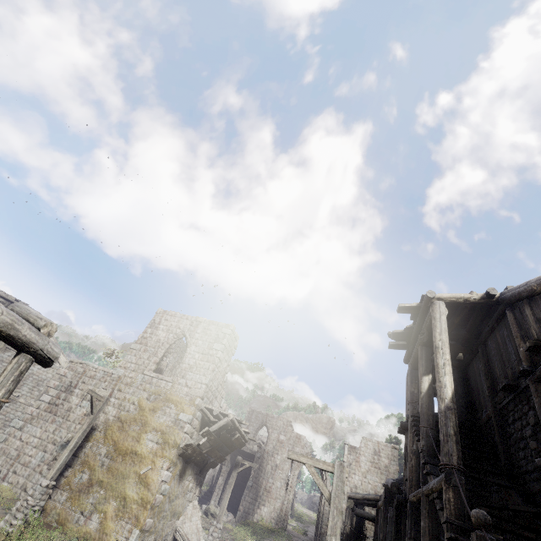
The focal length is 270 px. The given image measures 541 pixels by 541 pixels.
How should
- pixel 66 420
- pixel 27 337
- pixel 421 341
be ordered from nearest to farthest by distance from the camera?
pixel 27 337, pixel 421 341, pixel 66 420

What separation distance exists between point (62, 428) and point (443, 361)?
66.1ft

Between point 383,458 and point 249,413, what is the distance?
17.0 meters

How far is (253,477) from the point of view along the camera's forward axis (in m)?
28.2

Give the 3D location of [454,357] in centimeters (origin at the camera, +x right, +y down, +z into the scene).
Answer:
(825, 389, 1214)

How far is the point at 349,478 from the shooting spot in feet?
100

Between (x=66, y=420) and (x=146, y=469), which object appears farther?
(x=66, y=420)

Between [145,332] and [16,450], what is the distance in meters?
8.92

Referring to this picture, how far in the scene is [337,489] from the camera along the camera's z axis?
21.6 feet

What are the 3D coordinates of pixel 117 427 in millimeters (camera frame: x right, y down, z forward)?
(-8078, 8301, 14320)

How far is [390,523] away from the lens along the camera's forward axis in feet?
36.4

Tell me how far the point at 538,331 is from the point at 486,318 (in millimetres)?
3307

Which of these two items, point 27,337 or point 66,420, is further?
point 66,420

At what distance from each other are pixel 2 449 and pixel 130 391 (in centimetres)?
789

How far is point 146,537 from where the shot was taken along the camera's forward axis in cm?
1204

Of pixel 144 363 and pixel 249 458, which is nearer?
pixel 144 363

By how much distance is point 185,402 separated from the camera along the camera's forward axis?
48.7 ft

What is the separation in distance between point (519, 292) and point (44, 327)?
43.5 feet

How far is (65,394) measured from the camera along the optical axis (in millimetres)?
17312

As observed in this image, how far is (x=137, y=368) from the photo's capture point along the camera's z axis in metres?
16.6

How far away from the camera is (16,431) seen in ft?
52.5

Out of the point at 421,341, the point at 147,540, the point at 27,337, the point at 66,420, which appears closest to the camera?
the point at 27,337

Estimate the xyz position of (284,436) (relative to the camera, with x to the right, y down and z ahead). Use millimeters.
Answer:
(1761, 20974, 34156)
